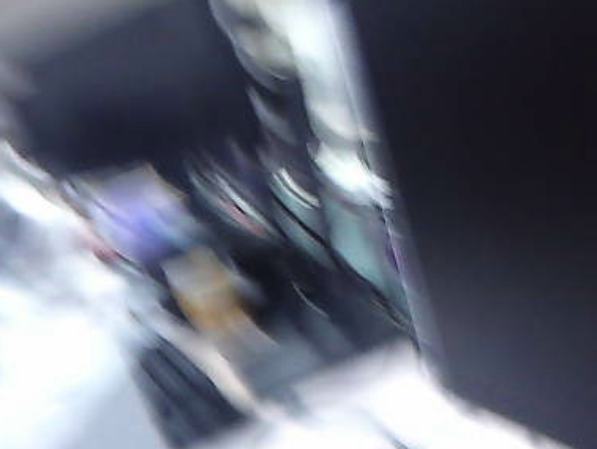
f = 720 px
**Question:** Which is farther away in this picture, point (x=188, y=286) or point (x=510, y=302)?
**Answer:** Point (x=188, y=286)

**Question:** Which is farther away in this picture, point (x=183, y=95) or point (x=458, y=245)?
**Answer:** Point (x=183, y=95)

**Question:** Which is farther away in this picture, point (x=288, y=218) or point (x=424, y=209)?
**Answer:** Point (x=288, y=218)

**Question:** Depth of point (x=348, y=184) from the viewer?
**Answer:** Roughly 1.00 m

